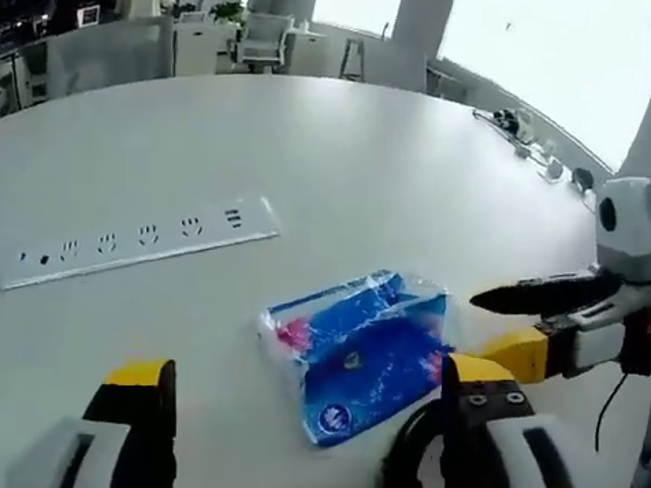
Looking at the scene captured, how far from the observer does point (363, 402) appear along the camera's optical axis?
168 millimetres

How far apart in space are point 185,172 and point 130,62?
684mm

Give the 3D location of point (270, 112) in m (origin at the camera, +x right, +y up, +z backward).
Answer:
(-0.099, 0.240, -0.484)

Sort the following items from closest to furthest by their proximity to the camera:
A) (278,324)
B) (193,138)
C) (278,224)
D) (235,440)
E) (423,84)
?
(235,440) → (278,324) → (278,224) → (193,138) → (423,84)

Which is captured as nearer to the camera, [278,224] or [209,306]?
[209,306]

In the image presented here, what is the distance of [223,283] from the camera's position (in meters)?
0.217

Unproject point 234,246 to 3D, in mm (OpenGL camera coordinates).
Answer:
(-80, -3, -246)

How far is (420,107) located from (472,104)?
5.099 feet

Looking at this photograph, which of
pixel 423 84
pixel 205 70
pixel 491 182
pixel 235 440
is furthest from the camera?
pixel 205 70

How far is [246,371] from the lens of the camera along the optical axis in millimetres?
173

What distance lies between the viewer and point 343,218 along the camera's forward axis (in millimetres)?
310

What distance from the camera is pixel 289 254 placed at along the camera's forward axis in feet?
0.837

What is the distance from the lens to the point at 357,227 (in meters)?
0.304

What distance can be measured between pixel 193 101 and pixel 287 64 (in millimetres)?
2751

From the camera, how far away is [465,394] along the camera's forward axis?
0.080 metres

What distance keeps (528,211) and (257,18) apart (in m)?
2.929

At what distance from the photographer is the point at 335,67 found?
2.974 metres

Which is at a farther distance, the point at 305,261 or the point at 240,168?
the point at 240,168

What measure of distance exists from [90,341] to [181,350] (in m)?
0.073

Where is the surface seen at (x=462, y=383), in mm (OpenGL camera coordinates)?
(49, -49, -85)

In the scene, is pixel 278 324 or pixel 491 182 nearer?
pixel 278 324

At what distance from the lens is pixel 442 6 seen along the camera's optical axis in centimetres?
172.5

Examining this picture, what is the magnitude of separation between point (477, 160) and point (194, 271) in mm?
632
